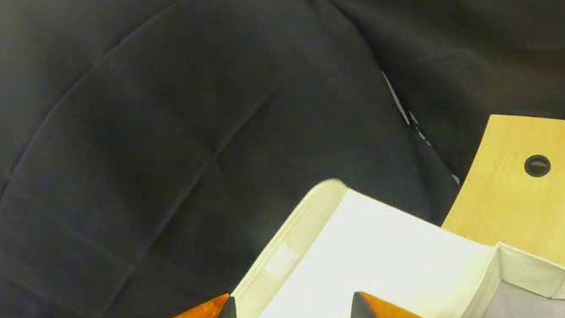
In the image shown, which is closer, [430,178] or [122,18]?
[122,18]

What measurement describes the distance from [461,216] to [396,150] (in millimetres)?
436

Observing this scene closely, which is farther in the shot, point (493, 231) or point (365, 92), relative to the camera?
point (365, 92)

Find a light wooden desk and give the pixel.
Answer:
[553, 199]

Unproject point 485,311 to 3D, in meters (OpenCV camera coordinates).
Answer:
(0.303, 0.249, 0.263)

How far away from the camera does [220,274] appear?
2.177 feet

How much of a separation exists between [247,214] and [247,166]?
0.139 metres

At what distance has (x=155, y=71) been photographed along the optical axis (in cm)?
55.8

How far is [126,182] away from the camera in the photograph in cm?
55.1

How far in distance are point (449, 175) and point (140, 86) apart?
44.06 inches

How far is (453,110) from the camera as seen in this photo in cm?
71.3

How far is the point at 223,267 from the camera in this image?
667 mm

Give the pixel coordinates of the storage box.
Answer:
(536, 296)

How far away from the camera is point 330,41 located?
70.2cm

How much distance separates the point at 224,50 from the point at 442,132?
0.744 meters

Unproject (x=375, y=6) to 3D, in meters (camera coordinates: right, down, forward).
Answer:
(0.239, -0.478, 0.602)

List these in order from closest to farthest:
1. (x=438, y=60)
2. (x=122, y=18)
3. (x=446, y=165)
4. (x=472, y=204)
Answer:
(x=472, y=204) → (x=122, y=18) → (x=438, y=60) → (x=446, y=165)

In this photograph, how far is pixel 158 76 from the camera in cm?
56.3

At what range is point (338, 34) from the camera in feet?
2.319
